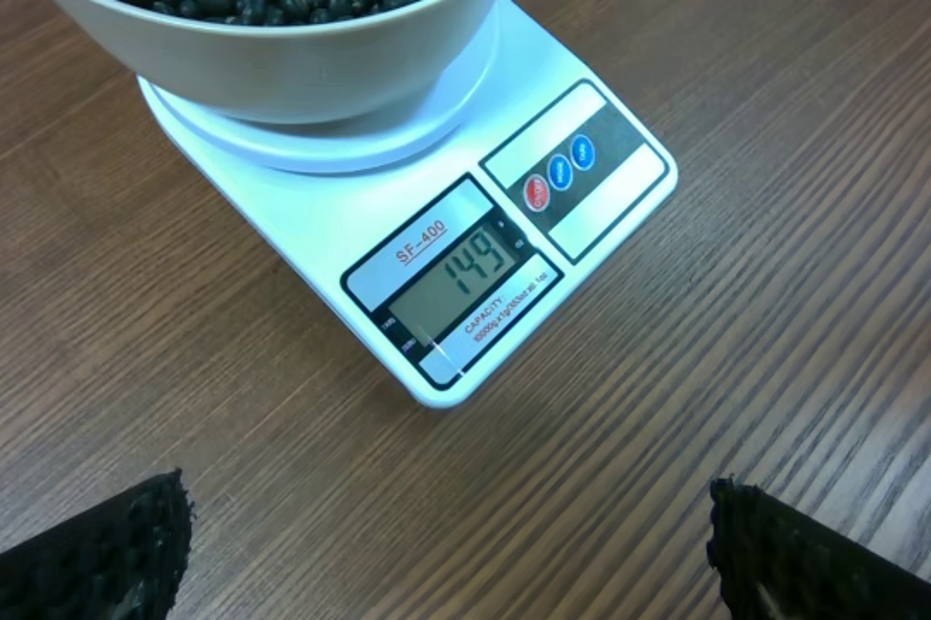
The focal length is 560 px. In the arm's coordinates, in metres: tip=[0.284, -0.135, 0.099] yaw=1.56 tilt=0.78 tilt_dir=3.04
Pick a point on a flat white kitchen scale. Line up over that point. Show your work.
Flat white kitchen scale: at (580, 164)
Spot straight below the gripper: (428, 501)
Offset right in the picture ≈ 0.058 m
Offset up in the picture ≈ 0.133 m
Picture right, in the arm's axes = (cos(yaw), sin(yaw)) = (cos(1.56), sin(1.56)) = (0.011, 1.000)
Picture up, in the arm's axes = (-sin(yaw), cos(yaw)) = (-1.000, 0.011)
Move = offset right × picture right + offset up × picture up = 0.058 × (0.011, 1.000) + 0.133 × (-1.000, 0.011) = (-0.132, 0.059) m
Target = tip + move = (0.284, -0.135) + (-0.132, 0.059) = (0.152, -0.076) m
Distance to move = √((-0.132)² + 0.059²) = 0.145 m
Lined up to begin with (within 0.02 m)? 0.145 ≥ 0.02, so no
